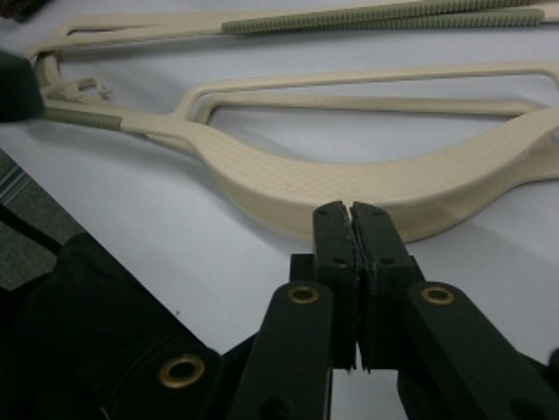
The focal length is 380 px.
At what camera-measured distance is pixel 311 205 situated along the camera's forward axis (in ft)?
0.355

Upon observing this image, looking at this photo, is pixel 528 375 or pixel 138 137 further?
pixel 138 137

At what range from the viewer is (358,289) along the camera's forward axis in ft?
0.258

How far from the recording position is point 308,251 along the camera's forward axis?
0.470ft

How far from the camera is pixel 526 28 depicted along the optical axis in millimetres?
158

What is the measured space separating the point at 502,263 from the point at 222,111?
13.9 centimetres

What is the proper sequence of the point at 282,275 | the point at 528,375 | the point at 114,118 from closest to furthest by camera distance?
the point at 528,375 → the point at 282,275 → the point at 114,118

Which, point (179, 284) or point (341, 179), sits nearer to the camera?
point (341, 179)

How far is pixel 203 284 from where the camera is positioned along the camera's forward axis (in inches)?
6.00

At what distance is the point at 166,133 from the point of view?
0.545ft

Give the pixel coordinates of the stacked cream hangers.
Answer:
[365,184]

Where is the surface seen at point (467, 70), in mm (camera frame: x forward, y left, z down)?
(154, -80, -59)

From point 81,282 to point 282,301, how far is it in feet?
0.901

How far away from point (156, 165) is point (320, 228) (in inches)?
4.82

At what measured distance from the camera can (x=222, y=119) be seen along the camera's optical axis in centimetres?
18.6

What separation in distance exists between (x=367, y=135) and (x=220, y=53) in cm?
9.8

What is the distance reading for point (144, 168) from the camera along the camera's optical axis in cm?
18.7

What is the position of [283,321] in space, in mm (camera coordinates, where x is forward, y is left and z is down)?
(60, -1, 18)
